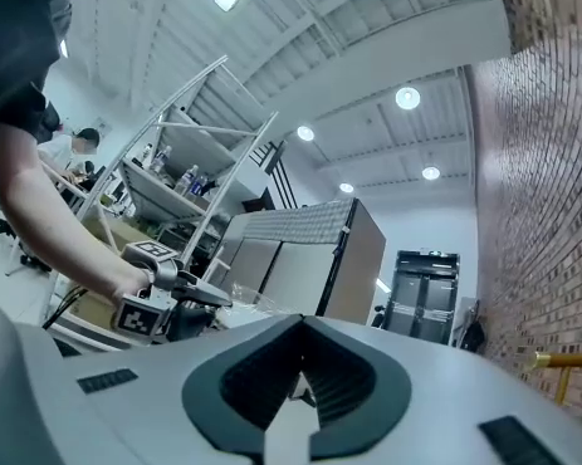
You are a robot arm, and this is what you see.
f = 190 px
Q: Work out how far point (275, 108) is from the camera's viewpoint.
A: It's roughly 75.1 in from the lens.
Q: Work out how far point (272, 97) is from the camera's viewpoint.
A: It's roughly 78.4 in from the lens.
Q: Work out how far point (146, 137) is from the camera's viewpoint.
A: It's roughly 108.8 in from the lens.
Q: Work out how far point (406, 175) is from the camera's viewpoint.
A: It's roughly 229.2 in from the lens.
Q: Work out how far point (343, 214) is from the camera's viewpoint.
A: It's roughly 65.8 in from the lens.
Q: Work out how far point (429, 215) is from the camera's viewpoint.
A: It's roughly 207.9 in from the lens.
